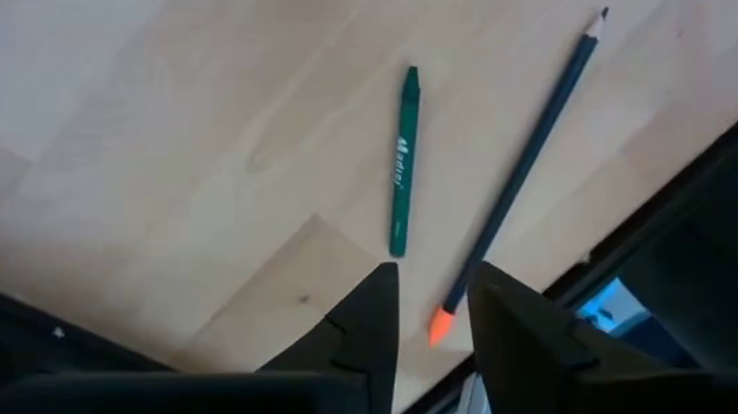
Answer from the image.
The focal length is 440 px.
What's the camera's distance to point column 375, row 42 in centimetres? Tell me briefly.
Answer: The scene depth at point column 375, row 42 is 17.4 cm.
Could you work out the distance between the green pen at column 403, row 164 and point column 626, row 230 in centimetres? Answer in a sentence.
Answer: Between the green pen at column 403, row 164 and point column 626, row 230, the distance is 14.7 cm.
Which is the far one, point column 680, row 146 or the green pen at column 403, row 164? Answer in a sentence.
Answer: Ranking point column 680, row 146 and the green pen at column 403, row 164 by depth, the farther comes out as point column 680, row 146.
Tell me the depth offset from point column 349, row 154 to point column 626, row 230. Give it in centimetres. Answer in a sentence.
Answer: The depth of point column 626, row 230 exceeds that of point column 349, row 154 by 5.4 cm.
